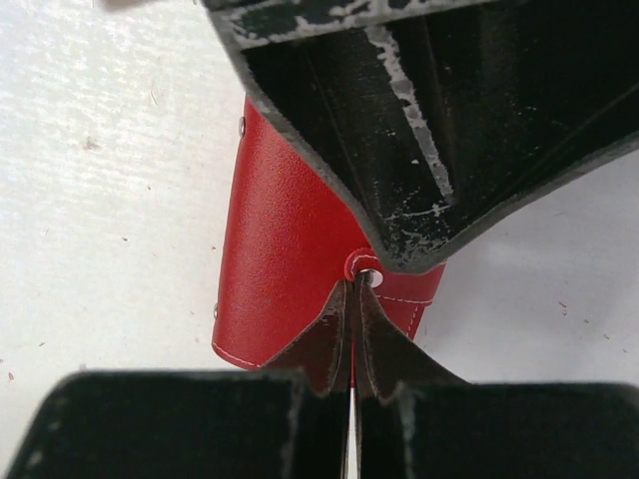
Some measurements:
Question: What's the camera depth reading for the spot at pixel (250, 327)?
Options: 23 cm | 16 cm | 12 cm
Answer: 16 cm

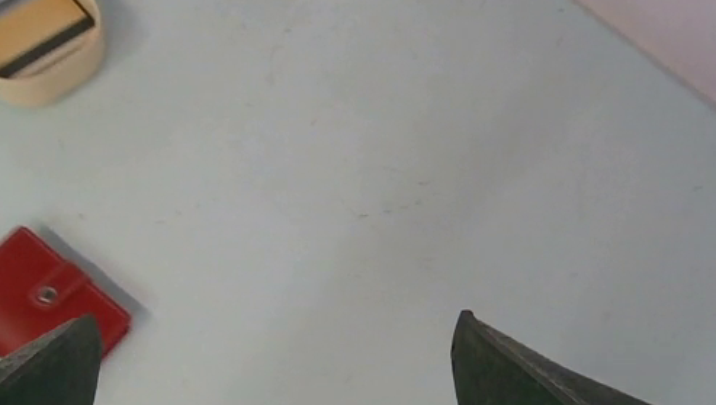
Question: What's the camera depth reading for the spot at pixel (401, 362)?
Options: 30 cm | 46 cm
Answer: 46 cm

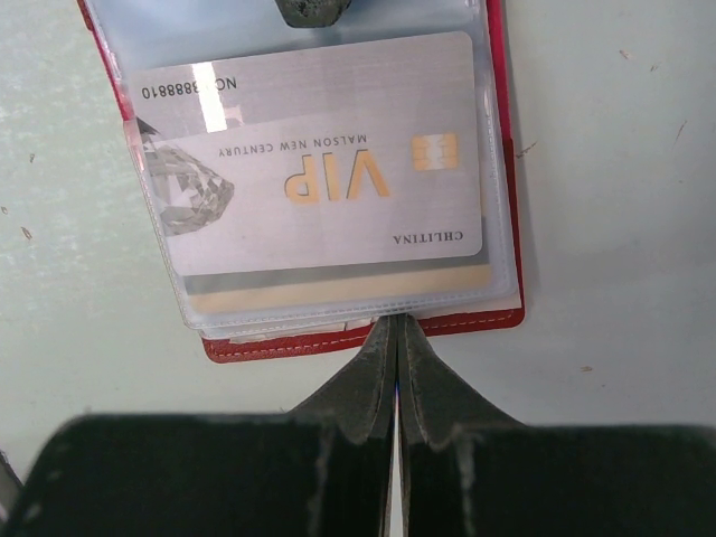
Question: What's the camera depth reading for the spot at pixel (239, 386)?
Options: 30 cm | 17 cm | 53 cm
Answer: 17 cm

